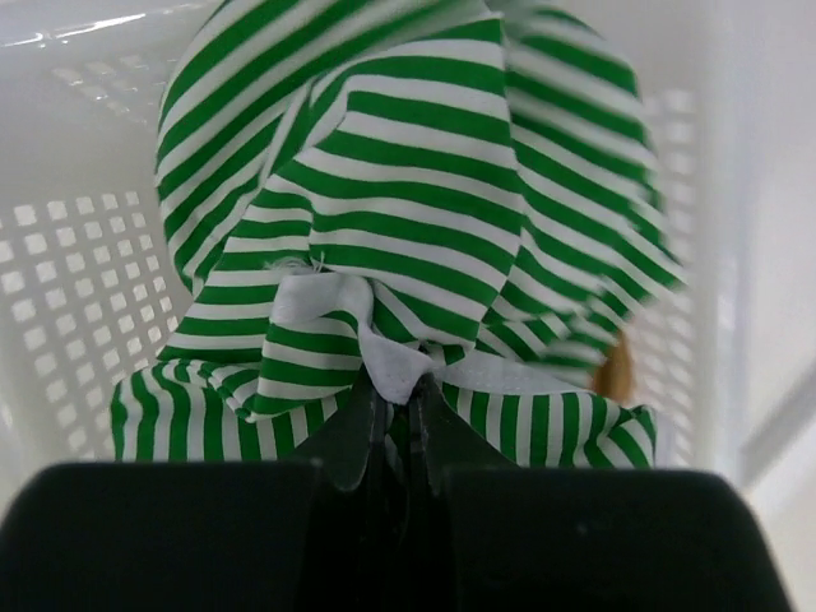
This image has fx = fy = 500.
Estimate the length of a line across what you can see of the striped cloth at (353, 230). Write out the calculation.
Physical span ~ 15.2 cm
Opposite edges: (165, 227), (662, 235)
Span in the image = sqrt((662 - 165)**2 + (235 - 227)**2) = 497 px
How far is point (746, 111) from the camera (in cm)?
25.0
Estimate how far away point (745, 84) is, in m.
0.25
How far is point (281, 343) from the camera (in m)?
0.13
